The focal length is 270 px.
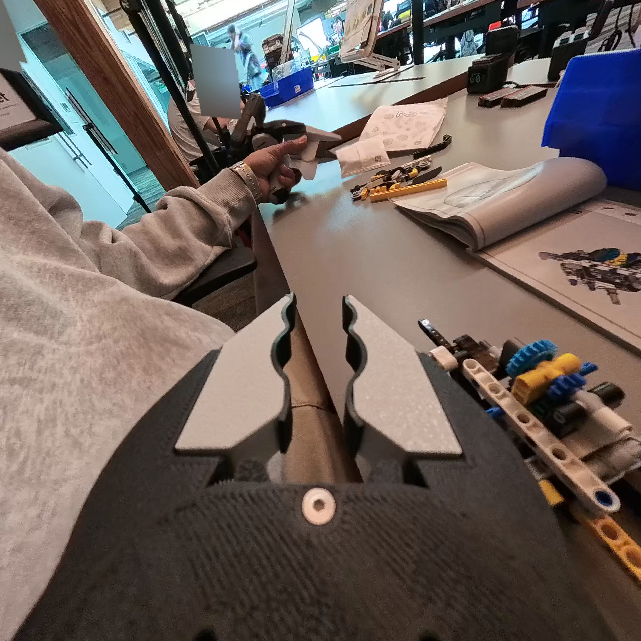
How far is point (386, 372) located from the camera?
0.085 metres

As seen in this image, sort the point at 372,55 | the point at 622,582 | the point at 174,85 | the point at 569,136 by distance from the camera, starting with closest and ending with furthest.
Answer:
the point at 622,582
the point at 569,136
the point at 174,85
the point at 372,55

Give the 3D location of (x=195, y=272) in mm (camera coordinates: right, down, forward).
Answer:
(-174, -66, 373)

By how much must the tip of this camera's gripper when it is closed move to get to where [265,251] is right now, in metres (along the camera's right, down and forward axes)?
(-0.093, -0.102, 0.305)

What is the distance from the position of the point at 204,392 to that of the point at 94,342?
169mm

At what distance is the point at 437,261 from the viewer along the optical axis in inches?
10.45

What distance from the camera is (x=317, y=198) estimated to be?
477 mm

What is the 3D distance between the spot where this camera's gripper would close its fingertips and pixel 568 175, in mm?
266

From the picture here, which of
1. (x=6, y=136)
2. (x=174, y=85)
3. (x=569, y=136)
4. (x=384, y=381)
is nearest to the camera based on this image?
(x=384, y=381)

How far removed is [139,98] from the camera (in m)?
1.362

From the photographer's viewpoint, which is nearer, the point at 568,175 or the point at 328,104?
the point at 568,175

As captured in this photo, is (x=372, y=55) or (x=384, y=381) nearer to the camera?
(x=384, y=381)

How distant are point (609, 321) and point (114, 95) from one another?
79.15 inches

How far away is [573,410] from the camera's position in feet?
0.332

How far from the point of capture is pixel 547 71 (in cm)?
56.6

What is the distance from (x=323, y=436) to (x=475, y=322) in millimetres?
142

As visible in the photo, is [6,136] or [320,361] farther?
[6,136]

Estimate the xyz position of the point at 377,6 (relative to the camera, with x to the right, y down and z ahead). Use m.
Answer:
(0.184, -1.018, 0.871)

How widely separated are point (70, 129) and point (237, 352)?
6366 millimetres

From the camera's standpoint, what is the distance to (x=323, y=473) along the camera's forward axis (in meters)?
0.170

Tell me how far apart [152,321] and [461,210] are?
11.90 inches

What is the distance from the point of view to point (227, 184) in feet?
1.394

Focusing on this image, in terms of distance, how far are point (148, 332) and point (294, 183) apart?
0.405 m

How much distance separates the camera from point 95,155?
442.4cm

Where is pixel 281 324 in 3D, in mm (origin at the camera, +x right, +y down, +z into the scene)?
(-16, 2, 107)

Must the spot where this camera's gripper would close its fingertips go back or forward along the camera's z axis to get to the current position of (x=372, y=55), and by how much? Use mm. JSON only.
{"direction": "forward", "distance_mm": 848}

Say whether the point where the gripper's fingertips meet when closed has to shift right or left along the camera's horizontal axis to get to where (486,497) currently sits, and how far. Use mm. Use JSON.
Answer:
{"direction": "right", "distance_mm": 34}
